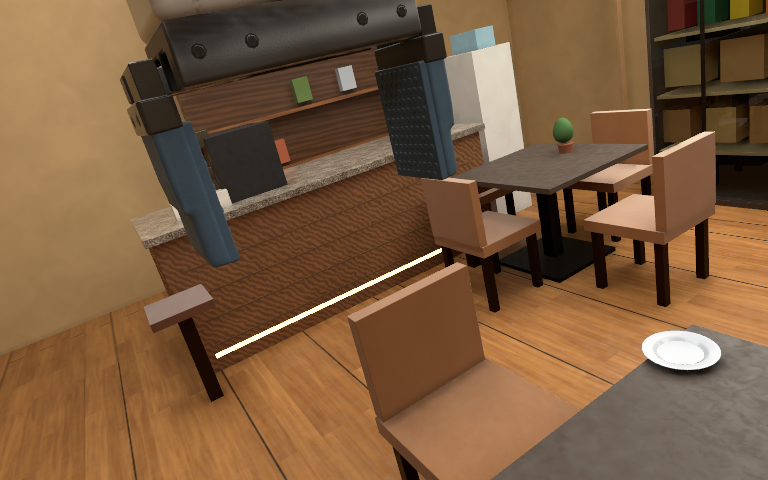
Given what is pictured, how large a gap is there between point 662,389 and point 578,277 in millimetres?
2233

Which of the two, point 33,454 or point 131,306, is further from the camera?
point 131,306

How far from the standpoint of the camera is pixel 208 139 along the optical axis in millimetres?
3166

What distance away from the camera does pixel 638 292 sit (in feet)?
9.85

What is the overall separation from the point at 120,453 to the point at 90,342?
1.93 m

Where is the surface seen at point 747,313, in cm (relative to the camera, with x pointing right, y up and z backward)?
(189.3, -38.3, -257.6)

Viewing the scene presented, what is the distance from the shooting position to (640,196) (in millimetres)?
3171

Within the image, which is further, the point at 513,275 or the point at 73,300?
the point at 73,300

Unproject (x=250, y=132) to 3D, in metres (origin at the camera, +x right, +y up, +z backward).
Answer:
(-0.889, 0.716, -3.293)

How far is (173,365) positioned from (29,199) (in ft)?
7.33

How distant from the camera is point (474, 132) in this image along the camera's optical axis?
3.99 metres

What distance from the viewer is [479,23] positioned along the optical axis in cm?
653.0

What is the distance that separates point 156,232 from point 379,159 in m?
1.56

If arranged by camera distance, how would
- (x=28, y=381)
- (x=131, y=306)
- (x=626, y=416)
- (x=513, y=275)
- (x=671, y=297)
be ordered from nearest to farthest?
(x=626, y=416) < (x=671, y=297) < (x=513, y=275) < (x=28, y=381) < (x=131, y=306)

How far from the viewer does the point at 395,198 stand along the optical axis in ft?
12.33

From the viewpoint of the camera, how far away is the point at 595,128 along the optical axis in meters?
4.00

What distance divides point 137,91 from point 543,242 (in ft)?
12.28

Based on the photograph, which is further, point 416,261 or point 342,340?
point 416,261

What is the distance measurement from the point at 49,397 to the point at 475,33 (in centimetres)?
435.5

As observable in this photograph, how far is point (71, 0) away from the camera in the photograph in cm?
428.7

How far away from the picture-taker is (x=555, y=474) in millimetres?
1052

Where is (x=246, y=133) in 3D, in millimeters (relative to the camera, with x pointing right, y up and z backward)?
(-912, 706, -3281)

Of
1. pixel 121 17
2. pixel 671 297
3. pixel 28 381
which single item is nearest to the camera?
pixel 671 297
